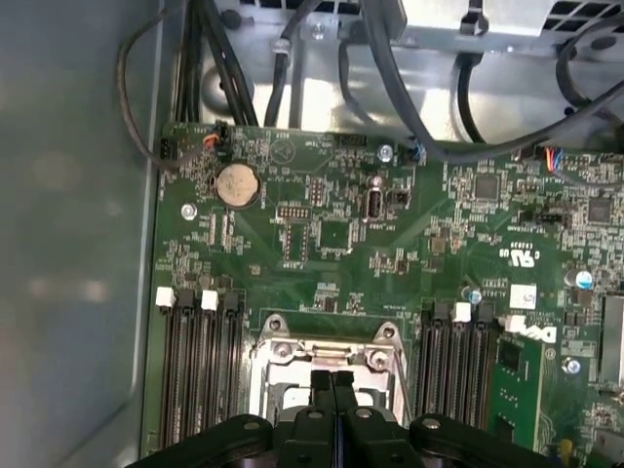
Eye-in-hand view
Q1. How far into the scene is the cpu cover at pixel (326, 350), counting from the camera (centimeters)? Roughly is fine. Return JSON.
A1. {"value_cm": 18}

Q2. If I'm looking through this camera, how far away is the coin battery at pixel (235, 184) (centimeters)? Roughly is fine. Return JSON.
A2. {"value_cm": 18}

Q3. Can you tell how far the point at (102, 280) is from the camera (centimeters)? Roughly is fine. Return JSON.
A3. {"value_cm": 15}

Q4. What's the distance from my viewpoint to the point at (253, 342) (centimeters)? Roughly is fine. Return JSON.
A4. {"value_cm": 19}

Q5. What is the distance between the coin battery at pixel (235, 184) and the cpu cover at pixel (326, 350), measured point to point (centimeters)? Roughly is fine. Return JSON.
A5. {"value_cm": 9}

